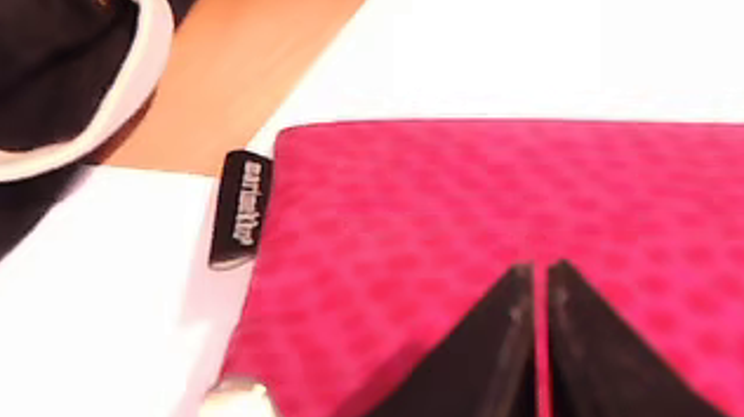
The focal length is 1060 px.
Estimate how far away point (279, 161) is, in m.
0.24
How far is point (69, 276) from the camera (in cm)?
25.4
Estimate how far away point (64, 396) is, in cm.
24.5
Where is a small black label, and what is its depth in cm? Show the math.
Pixel: (248, 170)
Edges: (233, 265), (249, 153)
Size in pixels = √((249 - 233)² + (265 - 153)²) = 113 px
Real size ≈ 2.8 cm
Depth = focal length × real size / size in pixels = 1060 × 2.8 / 113 = 26.3 cm
